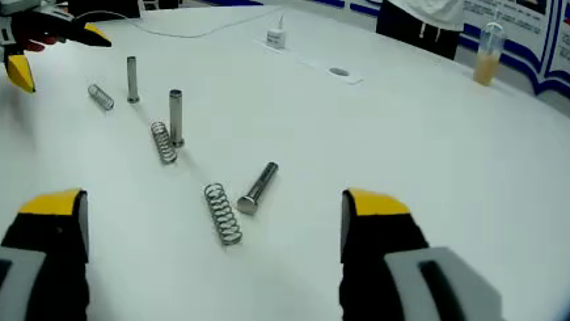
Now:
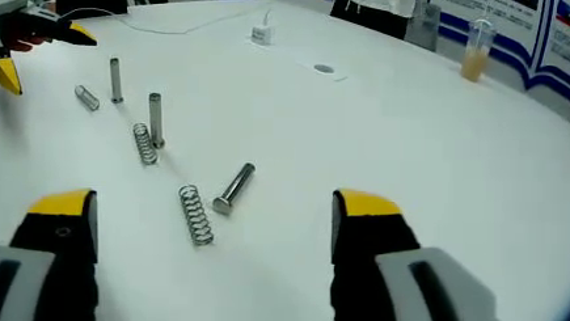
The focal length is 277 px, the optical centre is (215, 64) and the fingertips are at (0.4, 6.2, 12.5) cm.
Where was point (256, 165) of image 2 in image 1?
[279, 164]
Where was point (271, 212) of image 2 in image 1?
[296, 211]
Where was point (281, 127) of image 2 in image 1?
[299, 128]
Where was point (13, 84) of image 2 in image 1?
[26, 81]
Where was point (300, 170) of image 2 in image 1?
[321, 170]
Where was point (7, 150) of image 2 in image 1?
[16, 148]
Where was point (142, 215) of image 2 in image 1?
[161, 215]
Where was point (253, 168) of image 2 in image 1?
[277, 167]
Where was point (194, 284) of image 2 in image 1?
[219, 286]
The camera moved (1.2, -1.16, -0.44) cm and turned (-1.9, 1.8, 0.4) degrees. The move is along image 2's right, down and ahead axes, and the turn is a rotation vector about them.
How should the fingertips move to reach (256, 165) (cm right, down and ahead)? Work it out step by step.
In image 1: (279, 164)
Lens distortion: too large to triangulate
Estimated depth ≈ 25.4 cm
Right of the camera ≈ 3.9 cm
Down from the camera ≈ 9.8 cm
Offset = (right, down, depth) − fingertips = (3.9, 9.8, 25.4) − (0.4, 6.2, 12.5) = (3.5, 3.6, 12.9) cm
Between the fingers? no
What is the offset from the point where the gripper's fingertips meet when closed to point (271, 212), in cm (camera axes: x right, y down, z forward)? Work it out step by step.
In image 1: (296, 211)
Lens distortion: too large to triangulate
Estimated depth ≈ 19.9 cm
Right of the camera ≈ 4.6 cm
Down from the camera ≈ 12.1 cm
Offset = (right, down, depth) − fingertips = (4.6, 12.1, 19.9) − (0.4, 6.2, 12.5) = (4.2, 5.9, 7.4) cm
Between the fingers? no
